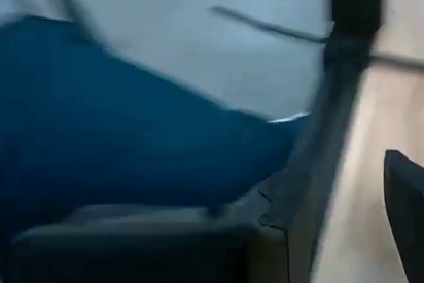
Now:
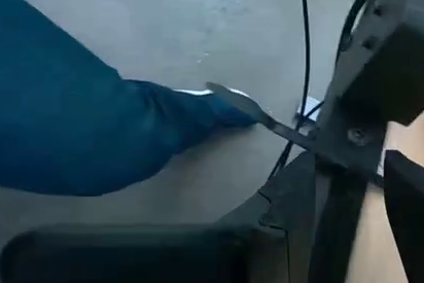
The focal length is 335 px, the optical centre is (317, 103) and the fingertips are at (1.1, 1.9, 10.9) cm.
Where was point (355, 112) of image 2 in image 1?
[340, 33]
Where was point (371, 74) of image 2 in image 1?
out of view
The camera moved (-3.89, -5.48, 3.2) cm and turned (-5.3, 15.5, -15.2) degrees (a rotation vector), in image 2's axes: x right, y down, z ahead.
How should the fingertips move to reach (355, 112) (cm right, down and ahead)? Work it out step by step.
In image 1: (340, 33)
Lens distortion: small
Corrected for the turn = (340, 33) rotated by (5.3, -15.5, 15.2) degrees = (272, -4)
Parallax in y = -4 - 112 = -116 px
Pixels from centre = -4 - 103 = -107 px
Depth = (focal length * move down - pixels from centre * move ahead) / parallax = (335 * (-5.48) - (-107) * 3.2) / (-116) = (-1835.8 - (-342.4)) / (-116) = -1493.4 / (-116) = 12.9 cm
Right of the camera = (x - centre x) * depth / focal length = (355 - 317) * 12.9 / 335 = 1.5 cm
Down from the camera = (y - centre y) * depth / focal length = (112 - 103) * 12.9 / 335 = 0.3 cm
From the fingertips = (right, down, depth) - fingertips = (1.5, 0.3, 12.9) - (1.1, 1.9, 10.9) = (0.4, -1.6, 2.0) cm
Between the fingers? no
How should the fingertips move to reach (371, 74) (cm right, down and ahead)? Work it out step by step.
In image 1: out of view, so can't triangulate
Estimated depth ~ 11.0 cm
Right of the camera = (x - centre x) * depth / focal length = (371 - 317) * 11.0 / 335 = 1.8 cm
Down from the camera = (y - centre y) * depth / focal length = (74 - 103) * 11.0 / 335 = -1.0 cm
From the fingertips = (right, down, depth) - fingertips = (1.8, -1.0, 11.0) - (1.1, 1.9, 10.9) = (0.7, -2.9, 0.1) cm
Between the fingers? no
